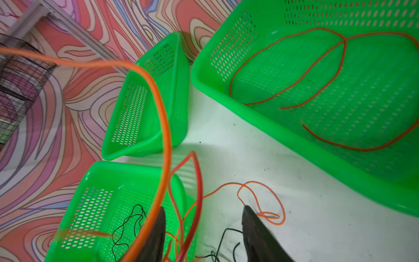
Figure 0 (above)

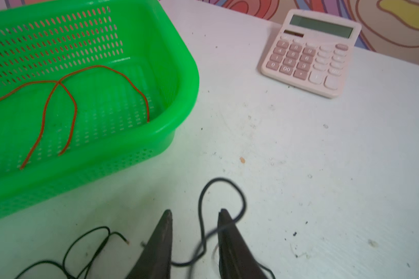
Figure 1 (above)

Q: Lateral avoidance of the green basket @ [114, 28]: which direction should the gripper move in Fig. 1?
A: Right.
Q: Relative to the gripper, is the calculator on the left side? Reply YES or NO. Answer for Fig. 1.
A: NO.
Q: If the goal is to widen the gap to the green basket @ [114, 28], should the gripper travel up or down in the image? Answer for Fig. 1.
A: Down.
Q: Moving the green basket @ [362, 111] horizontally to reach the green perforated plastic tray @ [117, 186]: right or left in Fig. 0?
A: Left.
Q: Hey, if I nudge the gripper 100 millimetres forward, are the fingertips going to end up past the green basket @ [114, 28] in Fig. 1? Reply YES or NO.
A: NO.
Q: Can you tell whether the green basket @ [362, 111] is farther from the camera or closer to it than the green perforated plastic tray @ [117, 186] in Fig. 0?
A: Closer.
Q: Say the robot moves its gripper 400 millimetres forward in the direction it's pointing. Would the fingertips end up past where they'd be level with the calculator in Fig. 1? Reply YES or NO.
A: YES.
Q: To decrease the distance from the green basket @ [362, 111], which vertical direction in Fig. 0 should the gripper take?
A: Up.
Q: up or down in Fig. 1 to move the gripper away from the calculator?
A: Down.
